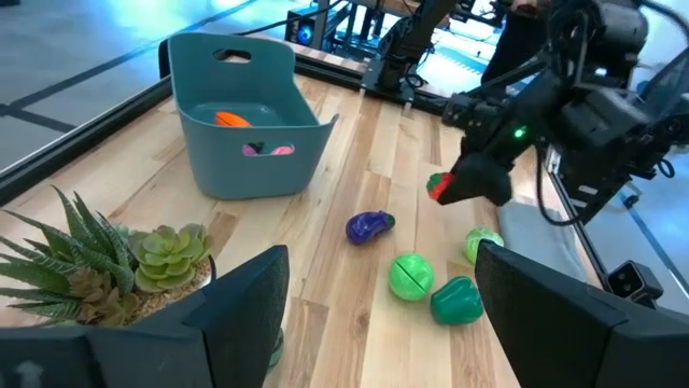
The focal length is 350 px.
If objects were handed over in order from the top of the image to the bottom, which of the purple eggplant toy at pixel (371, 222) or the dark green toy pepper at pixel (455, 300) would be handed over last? the dark green toy pepper
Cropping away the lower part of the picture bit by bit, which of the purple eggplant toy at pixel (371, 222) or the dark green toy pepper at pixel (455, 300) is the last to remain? the purple eggplant toy
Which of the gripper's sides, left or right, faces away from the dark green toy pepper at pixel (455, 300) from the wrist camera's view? left
